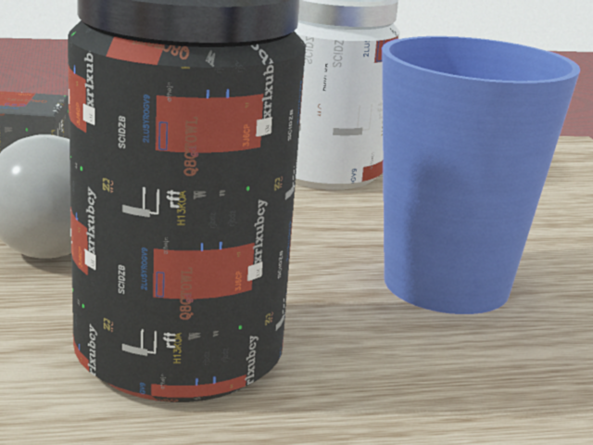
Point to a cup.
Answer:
(465, 163)

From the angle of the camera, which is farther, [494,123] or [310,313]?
[310,313]

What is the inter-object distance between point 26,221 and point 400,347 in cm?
17.0

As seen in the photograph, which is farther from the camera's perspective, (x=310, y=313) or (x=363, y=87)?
(x=363, y=87)

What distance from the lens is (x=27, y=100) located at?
54.6 centimetres

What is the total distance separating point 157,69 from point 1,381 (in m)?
0.137

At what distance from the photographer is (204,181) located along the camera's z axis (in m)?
0.315

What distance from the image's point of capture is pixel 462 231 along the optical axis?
41.3 cm

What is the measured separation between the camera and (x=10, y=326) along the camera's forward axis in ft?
1.293

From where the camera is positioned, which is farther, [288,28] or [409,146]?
[409,146]

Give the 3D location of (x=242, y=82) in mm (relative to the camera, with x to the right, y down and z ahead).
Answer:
(-17, -44, 307)

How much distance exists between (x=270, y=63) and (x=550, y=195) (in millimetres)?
318

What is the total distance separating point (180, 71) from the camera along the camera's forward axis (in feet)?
0.983

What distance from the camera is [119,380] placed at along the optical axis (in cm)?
34.7

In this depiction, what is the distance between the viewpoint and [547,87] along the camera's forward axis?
387mm

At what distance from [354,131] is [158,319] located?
0.244 meters

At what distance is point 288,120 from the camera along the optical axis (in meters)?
0.329

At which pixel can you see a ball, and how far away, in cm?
(31,197), 42.1 cm

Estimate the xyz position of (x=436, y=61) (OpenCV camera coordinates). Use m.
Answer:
(0.065, -0.075, 0.455)

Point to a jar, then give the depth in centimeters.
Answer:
(343, 91), 53.7 centimeters
